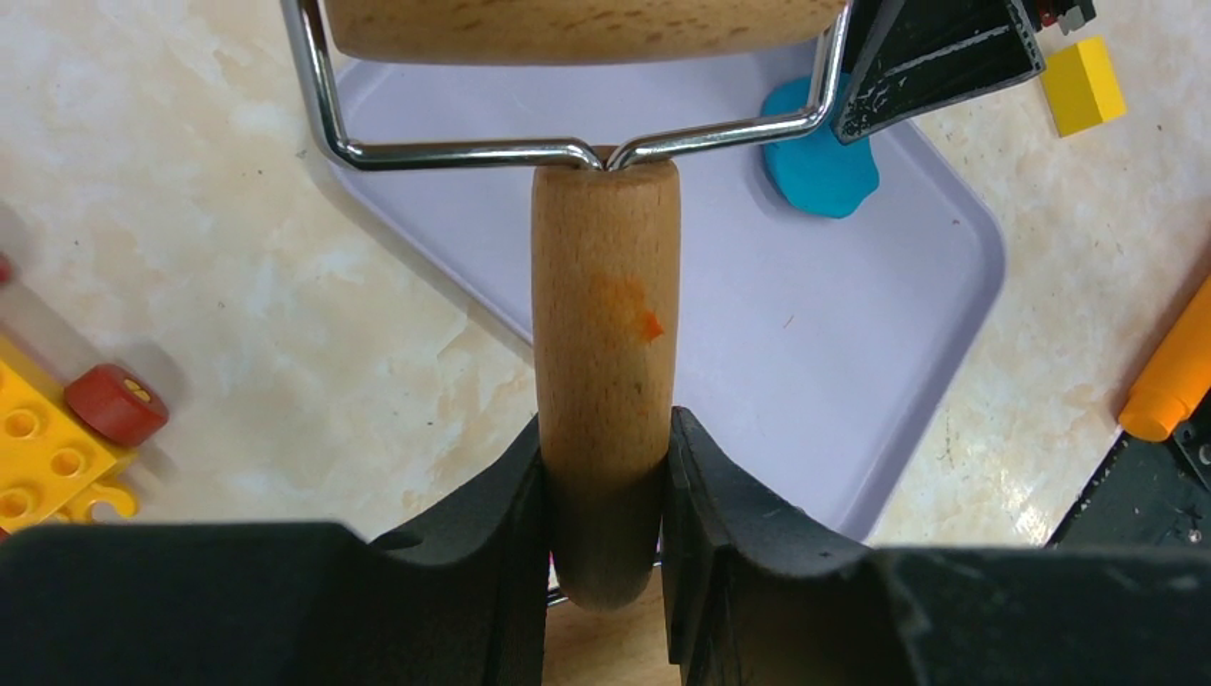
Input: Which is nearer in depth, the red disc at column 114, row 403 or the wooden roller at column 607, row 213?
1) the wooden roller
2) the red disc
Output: 1
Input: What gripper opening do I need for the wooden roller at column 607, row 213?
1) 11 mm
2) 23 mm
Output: 2
